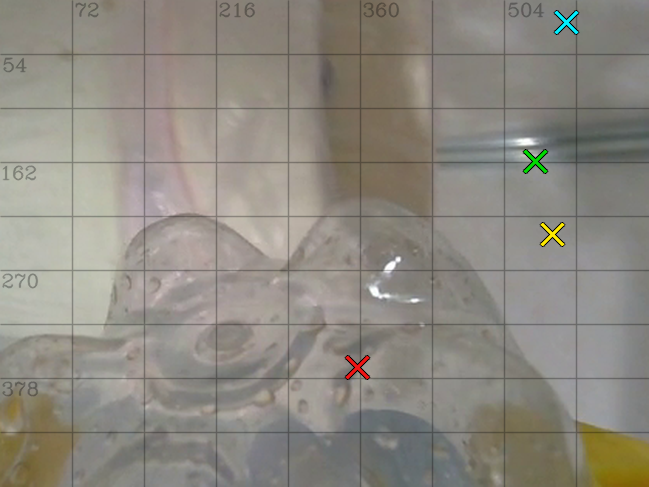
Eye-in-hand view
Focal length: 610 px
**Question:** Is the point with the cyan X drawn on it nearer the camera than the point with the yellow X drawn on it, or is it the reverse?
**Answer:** The point with the cyan X drawn on it is the nearer one.

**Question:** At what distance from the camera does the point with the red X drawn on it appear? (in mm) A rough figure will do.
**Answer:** The depth is 68 mm.

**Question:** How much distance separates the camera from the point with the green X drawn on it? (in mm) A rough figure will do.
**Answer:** About 791 mm.

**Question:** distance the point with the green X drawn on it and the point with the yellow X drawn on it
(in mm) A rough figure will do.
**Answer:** My estimate is 97 mm.

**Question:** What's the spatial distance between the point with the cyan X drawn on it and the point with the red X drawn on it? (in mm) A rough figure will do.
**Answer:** I'd say 594 mm.

